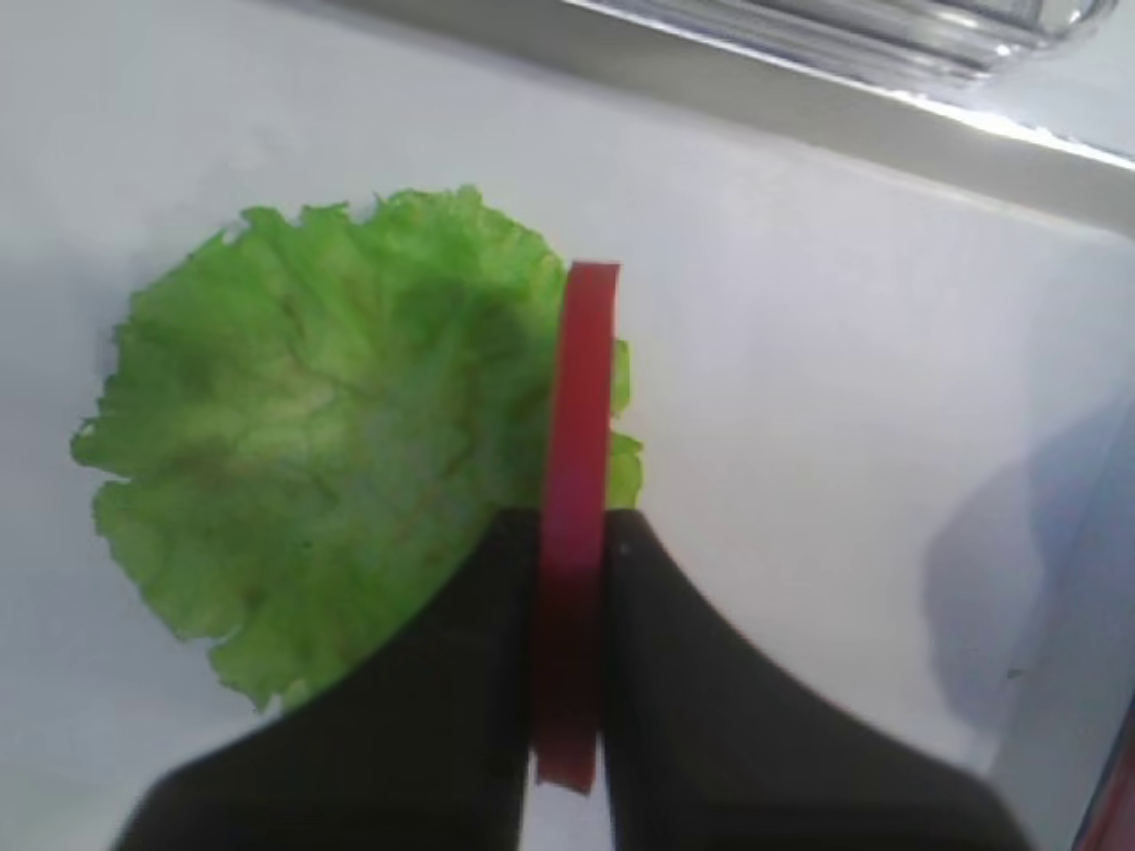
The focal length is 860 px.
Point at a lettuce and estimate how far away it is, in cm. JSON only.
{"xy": [321, 461], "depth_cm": 19.9}
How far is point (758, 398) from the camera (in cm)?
20.9
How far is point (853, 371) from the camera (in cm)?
20.8
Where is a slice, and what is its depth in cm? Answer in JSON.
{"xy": [584, 408], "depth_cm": 10.7}
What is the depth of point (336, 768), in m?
0.06
